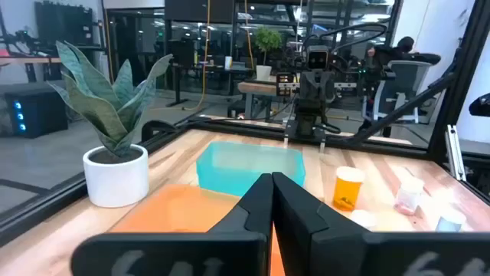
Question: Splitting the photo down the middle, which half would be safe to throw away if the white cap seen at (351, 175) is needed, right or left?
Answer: left

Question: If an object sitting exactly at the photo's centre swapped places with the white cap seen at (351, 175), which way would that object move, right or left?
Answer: right

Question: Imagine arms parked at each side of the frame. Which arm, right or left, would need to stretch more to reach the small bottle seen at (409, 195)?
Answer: left

